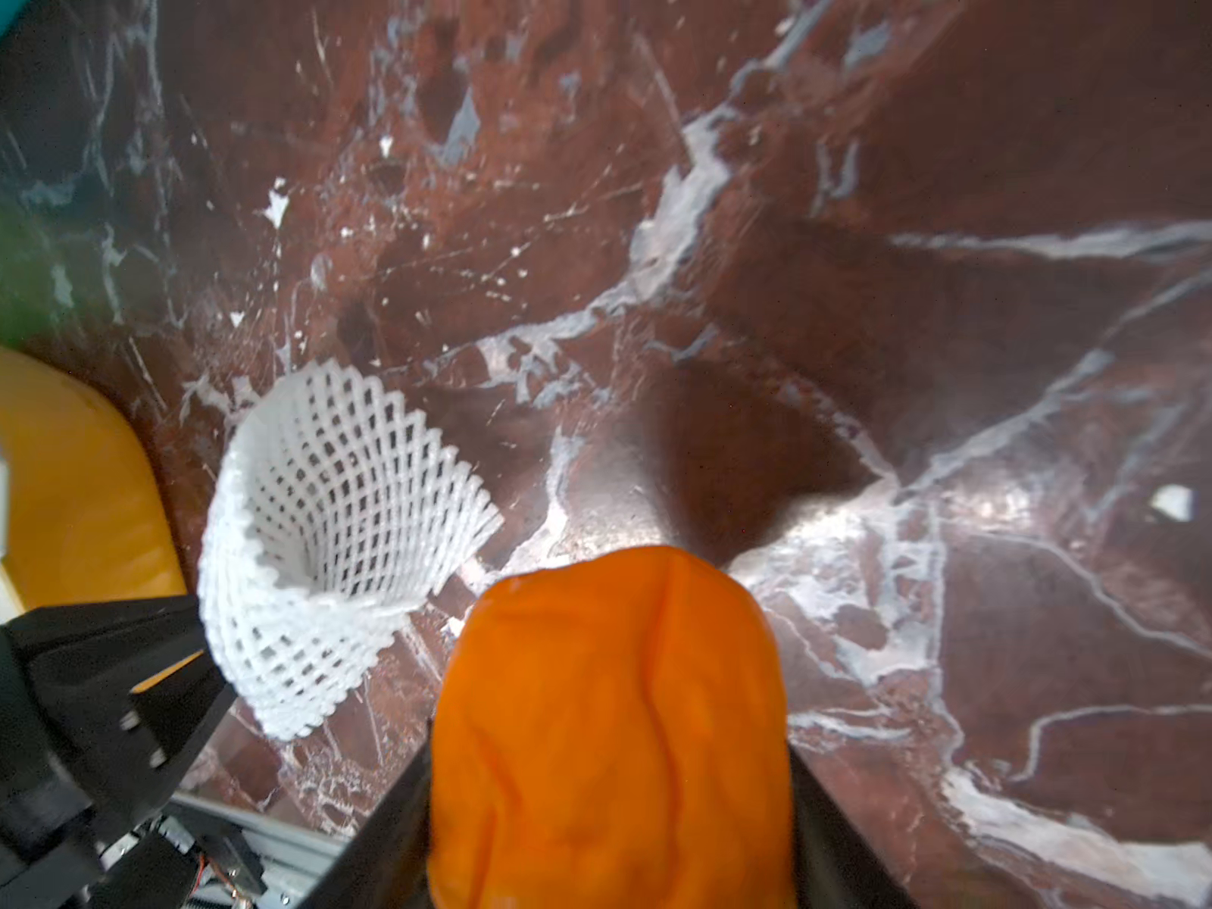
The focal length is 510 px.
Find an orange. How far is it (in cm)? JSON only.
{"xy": [610, 759], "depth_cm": 6.5}
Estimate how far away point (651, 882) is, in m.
0.06
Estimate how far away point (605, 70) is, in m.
0.11
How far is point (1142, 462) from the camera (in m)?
0.10
